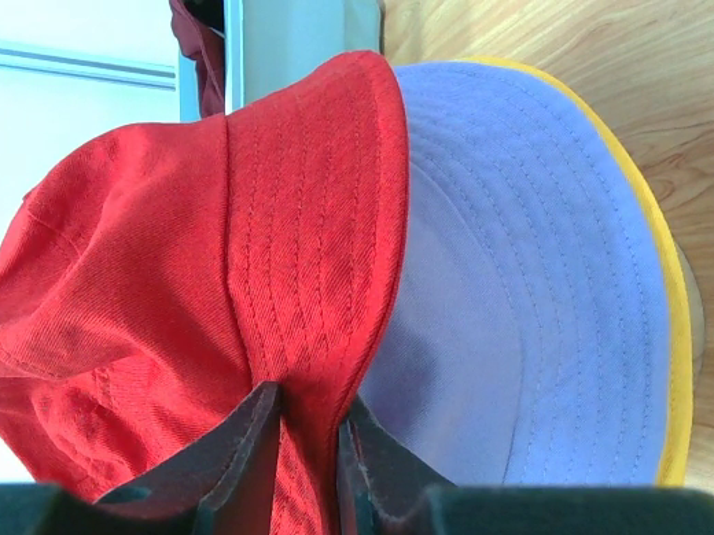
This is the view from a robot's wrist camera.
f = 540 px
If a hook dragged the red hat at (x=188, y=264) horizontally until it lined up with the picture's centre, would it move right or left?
right
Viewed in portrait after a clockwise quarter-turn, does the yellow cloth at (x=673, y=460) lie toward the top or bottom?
bottom
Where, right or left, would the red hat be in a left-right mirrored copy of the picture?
right
